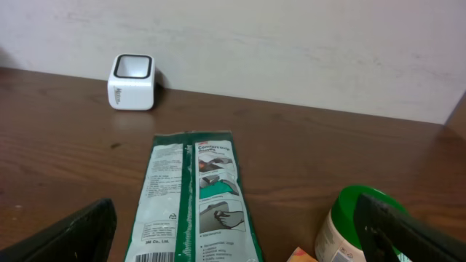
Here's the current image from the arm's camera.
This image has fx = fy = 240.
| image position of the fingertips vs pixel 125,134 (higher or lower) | lower |
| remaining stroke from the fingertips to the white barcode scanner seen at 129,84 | 39.4 centimeters |
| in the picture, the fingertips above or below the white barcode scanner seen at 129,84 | below |
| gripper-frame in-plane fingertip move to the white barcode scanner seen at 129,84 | 20.5 centimeters to the left and 4.3 centimeters down |
